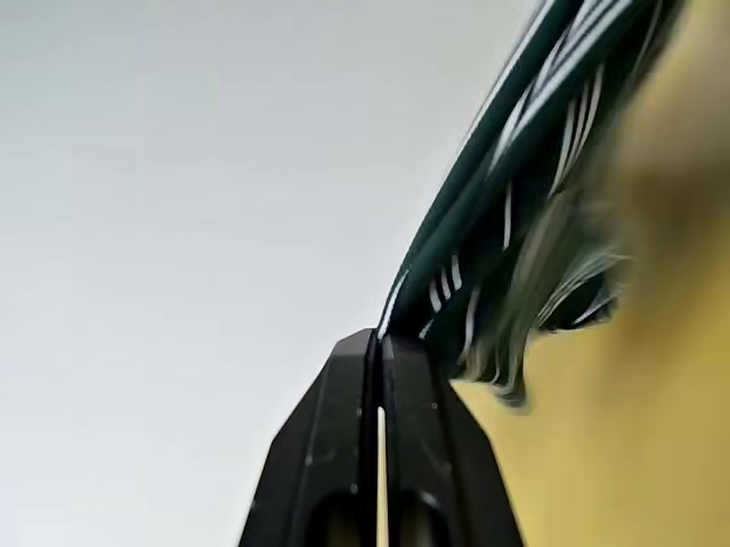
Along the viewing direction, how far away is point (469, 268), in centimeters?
9.1 centimeters.
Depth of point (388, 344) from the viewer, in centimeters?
8.4 centimeters.
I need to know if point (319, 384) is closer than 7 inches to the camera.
Yes.
